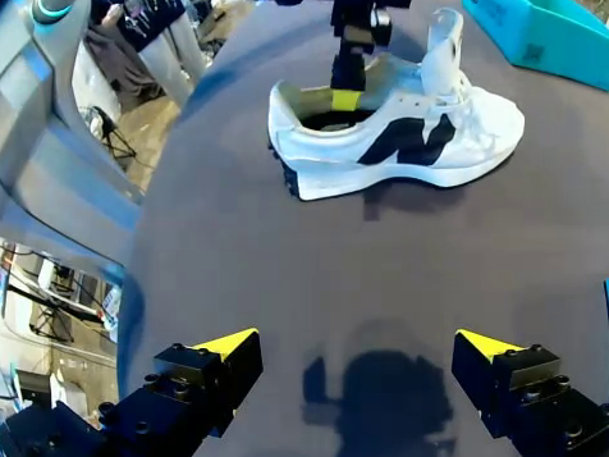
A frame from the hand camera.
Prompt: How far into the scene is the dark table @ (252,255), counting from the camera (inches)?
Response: 11.5 inches

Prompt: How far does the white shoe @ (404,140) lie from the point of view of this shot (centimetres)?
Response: 22.0 centimetres

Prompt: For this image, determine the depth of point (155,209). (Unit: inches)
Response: 14.7 inches

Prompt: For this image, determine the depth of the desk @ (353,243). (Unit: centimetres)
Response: 26.5 centimetres

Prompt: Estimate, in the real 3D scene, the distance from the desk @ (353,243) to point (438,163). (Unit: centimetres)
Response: 11.8 centimetres

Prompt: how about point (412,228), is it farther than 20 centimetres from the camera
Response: yes

